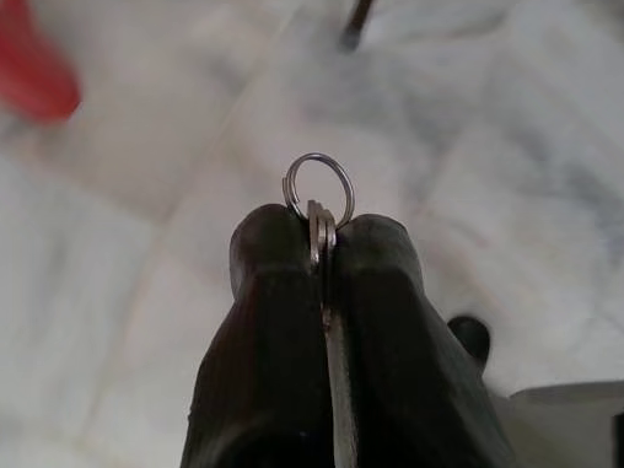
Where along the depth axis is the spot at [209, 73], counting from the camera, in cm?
About 62.2 cm
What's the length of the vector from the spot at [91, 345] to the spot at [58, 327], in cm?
About 4.7 cm
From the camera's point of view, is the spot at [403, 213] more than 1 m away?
No
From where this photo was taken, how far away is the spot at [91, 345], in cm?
About 60.7 cm
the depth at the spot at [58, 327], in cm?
About 60.4 cm
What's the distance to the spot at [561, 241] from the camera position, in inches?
About 26.0 in
